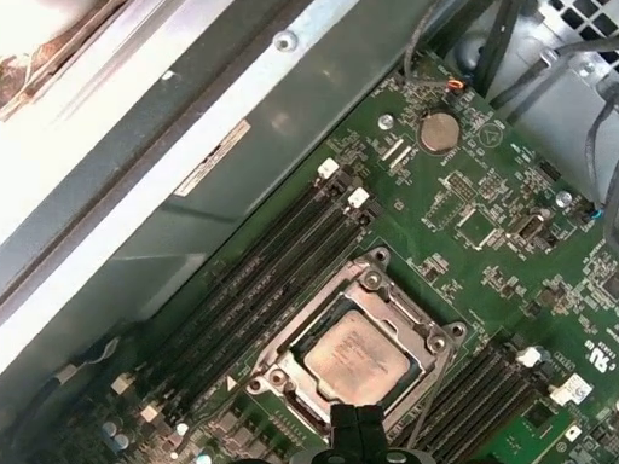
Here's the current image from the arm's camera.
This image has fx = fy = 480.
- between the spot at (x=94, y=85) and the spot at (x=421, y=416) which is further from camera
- the spot at (x=94, y=85)
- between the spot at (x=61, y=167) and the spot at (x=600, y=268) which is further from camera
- the spot at (x=61, y=167)
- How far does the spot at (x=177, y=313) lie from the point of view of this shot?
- around 25 cm
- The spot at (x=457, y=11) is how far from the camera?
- around 26 cm
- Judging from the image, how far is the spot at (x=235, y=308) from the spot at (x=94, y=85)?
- around 15 cm
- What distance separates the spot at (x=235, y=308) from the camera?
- around 25 cm
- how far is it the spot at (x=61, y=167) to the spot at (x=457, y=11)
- around 24 cm
